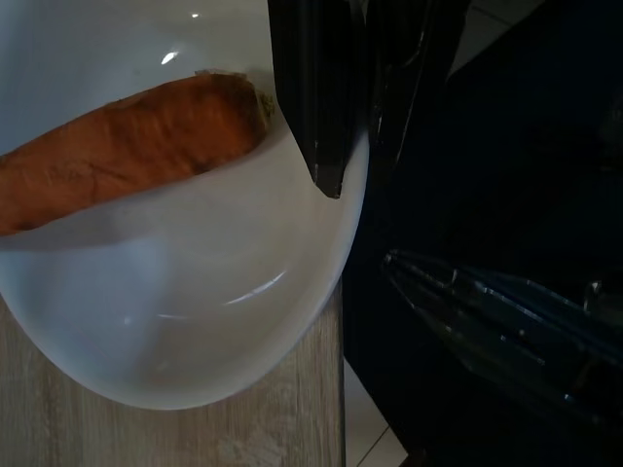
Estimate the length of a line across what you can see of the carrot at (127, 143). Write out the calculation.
Real span ≈ 2.9 cm
Opposite edges: (114, 102), (143, 190)
Span in pixels = √((143 - 114)² + (190 - 102)²) = 93 px
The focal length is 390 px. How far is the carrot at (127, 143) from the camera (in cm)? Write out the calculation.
Depth = focal length · real span / span in pixels = 390 · 2.9 / 93 = 12.2 cm
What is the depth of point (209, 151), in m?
0.120
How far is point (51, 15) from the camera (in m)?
0.134
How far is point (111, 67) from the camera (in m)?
0.146
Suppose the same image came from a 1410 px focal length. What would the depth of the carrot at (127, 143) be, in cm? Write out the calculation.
Depth = focal length · real span / span in pixels = 1410 · 2.9 / 93 = 44.0 cm
